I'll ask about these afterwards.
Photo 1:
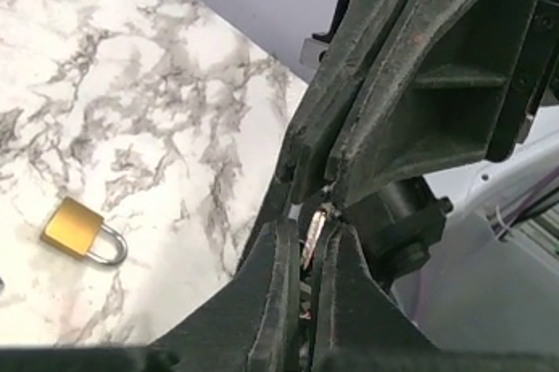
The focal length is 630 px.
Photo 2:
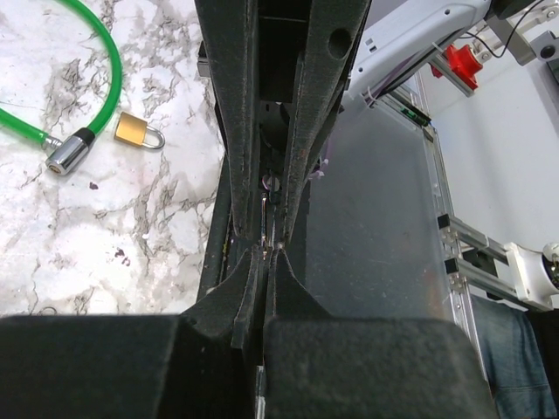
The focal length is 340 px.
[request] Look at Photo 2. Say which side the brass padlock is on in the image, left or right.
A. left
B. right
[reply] A. left
